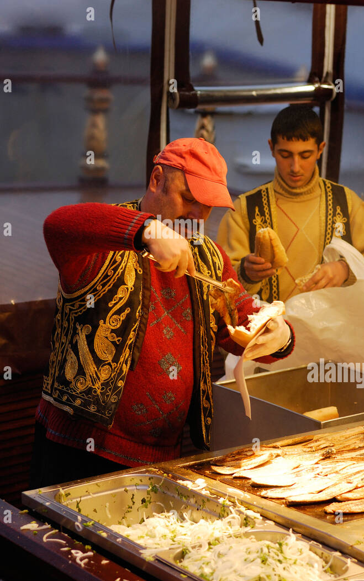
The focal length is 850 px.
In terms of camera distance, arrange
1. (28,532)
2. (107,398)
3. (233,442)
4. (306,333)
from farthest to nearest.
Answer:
(306,333), (233,442), (107,398), (28,532)

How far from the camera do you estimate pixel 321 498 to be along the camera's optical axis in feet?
6.92

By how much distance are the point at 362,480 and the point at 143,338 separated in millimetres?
710

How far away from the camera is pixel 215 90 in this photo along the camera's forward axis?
4358 mm

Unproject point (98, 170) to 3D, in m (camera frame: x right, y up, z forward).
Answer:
(-0.41, 0.59, 4.19)

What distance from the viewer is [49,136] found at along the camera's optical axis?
13.3 feet

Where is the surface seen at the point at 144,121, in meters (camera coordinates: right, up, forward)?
(-0.19, 0.86, 4.28)

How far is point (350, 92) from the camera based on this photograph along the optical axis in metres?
4.82

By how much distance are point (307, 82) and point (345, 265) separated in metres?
1.14

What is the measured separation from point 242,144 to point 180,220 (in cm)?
211

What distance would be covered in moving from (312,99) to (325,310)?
4.48ft

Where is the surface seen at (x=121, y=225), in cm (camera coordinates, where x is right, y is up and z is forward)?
(-15, 16, 204)

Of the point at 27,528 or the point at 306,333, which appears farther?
the point at 306,333

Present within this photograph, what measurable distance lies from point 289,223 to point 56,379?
210 centimetres

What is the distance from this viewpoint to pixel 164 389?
2484 mm

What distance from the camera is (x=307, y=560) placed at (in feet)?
6.03

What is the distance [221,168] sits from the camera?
242 centimetres

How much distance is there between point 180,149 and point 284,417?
109 cm

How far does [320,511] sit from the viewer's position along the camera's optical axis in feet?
6.78

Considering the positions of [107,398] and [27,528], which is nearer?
[27,528]

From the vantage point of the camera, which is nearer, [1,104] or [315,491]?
[315,491]

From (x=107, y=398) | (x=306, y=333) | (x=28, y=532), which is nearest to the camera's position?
(x=28, y=532)

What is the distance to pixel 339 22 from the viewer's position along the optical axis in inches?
186
